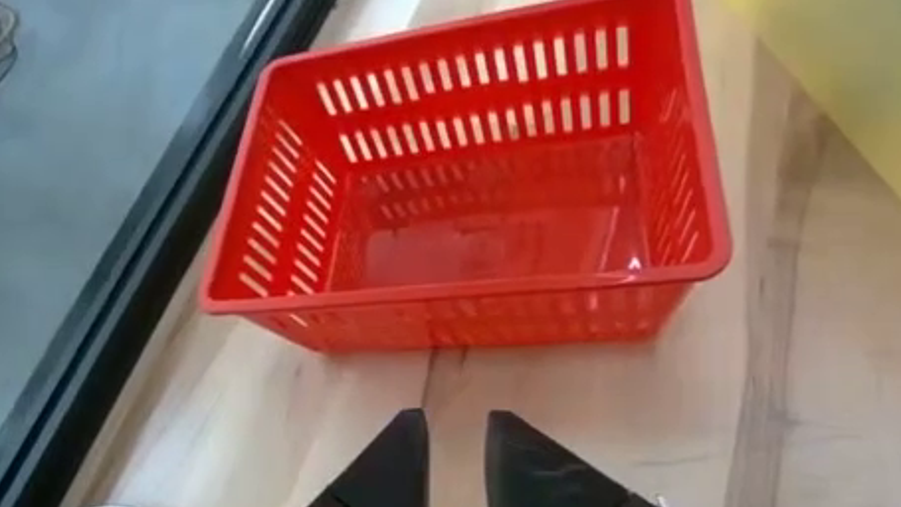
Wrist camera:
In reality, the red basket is 15.4 centimetres wide.
